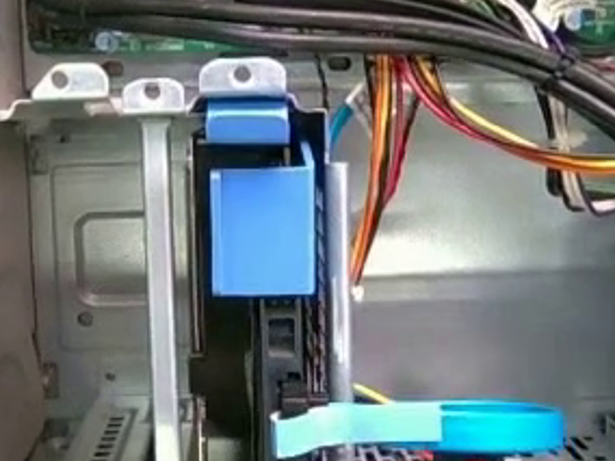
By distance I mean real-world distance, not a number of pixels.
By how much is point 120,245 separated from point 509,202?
0.15 meters

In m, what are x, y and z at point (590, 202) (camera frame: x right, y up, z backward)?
(0.093, 0.009, -0.287)

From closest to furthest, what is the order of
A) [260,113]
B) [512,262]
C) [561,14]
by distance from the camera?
1. [260,113]
2. [561,14]
3. [512,262]

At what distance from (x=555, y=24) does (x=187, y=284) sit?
183 millimetres

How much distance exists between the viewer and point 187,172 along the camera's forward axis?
179 mm

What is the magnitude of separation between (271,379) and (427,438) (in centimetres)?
3.4

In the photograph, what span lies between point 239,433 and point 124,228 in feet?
0.51

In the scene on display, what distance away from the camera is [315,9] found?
0.24 meters

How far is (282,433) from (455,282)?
18.2 centimetres

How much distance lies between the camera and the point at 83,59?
1.002 feet

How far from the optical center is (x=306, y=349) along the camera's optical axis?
0.601 feet

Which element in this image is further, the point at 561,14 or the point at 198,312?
the point at 561,14

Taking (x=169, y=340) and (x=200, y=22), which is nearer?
(x=169, y=340)

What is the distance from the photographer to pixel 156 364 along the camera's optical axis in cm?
17.9

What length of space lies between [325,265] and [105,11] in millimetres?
116

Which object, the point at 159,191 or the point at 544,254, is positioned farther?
the point at 544,254

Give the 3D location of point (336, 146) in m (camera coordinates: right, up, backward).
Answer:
(0.011, 0.032, -0.323)

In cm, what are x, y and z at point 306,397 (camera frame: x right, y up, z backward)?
(0.0, -3.5, -18.1)

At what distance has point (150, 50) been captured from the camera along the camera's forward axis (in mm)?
306

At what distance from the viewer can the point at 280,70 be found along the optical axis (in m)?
0.17

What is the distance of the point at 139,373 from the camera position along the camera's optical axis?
0.33 m

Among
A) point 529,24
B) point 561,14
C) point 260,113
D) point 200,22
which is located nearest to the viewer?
point 260,113

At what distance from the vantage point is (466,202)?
0.34 m
